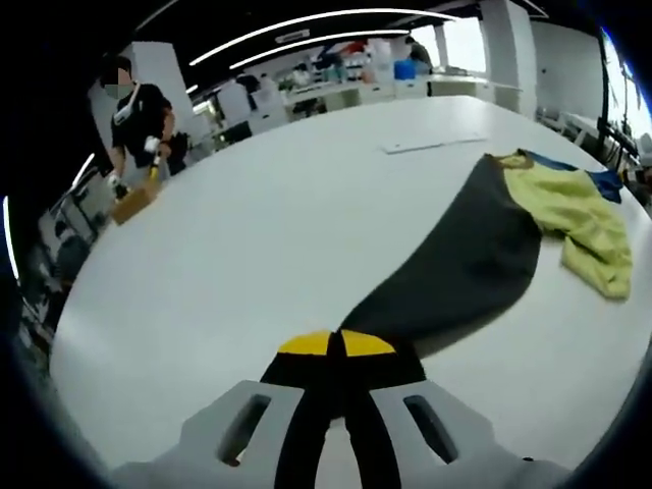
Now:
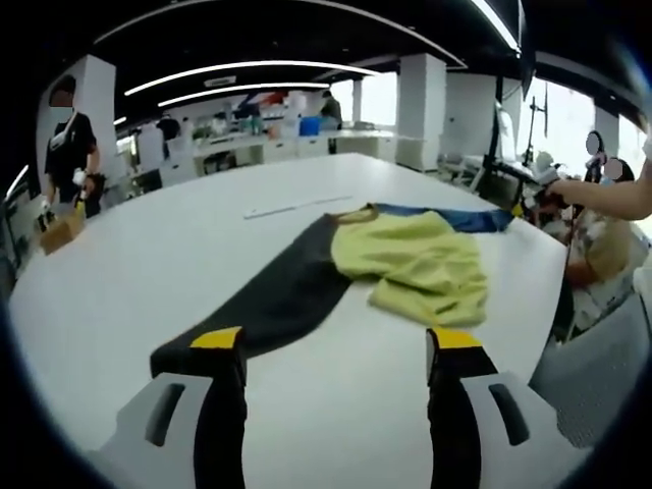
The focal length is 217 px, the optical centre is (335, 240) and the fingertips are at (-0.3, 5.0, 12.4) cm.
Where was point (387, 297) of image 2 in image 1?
[576, 259]
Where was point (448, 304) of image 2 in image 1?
[613, 275]
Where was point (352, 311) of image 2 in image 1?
[548, 270]
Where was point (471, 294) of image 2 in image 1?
[623, 268]
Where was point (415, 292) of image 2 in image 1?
[591, 257]
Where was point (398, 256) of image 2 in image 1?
[577, 213]
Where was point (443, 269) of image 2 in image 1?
[604, 236]
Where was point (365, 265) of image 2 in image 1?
[553, 219]
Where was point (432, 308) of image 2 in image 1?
[606, 277]
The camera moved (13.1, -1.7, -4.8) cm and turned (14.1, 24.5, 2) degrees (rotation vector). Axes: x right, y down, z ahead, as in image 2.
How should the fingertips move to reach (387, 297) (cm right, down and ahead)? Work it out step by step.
Same point in image 1: (576, 259)
Lens distortion: too large to triangulate
Depth ≈ 26.3 cm
Right of the camera ≈ 6.6 cm
Down from the camera ≈ 7.3 cm
Offset = (right, down, depth) - fingertips = (6.6, 7.3, 26.3) - (-0.3, 5.0, 12.4) = (6.9, 2.3, 13.9) cm
Would closing now pinch that exact spot? no
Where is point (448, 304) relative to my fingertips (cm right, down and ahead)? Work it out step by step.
Same point in image 1: (613, 275)
Lens distortion: too large to triangulate
Depth ≈ 24.0 cm
Right of the camera ≈ 14.4 cm
Down from the camera ≈ 8.2 cm
Offset = (right, down, depth) - fingertips = (14.4, 8.2, 24.0) - (-0.3, 5.0, 12.4) = (14.7, 3.2, 11.6) cm
Would closing now pinch that exact spot? no
